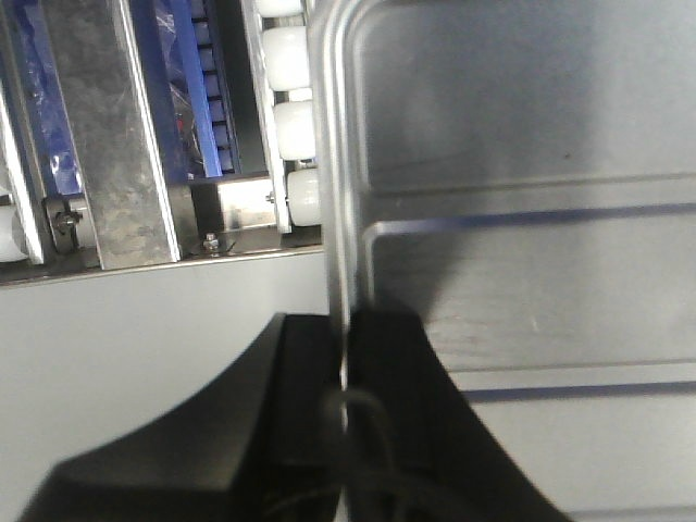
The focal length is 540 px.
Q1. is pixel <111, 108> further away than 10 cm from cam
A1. yes

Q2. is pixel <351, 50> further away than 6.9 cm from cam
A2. yes

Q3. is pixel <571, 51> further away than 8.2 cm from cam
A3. yes

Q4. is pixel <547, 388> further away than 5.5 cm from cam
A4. yes

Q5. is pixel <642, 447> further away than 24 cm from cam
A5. no

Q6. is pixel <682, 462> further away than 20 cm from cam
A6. no

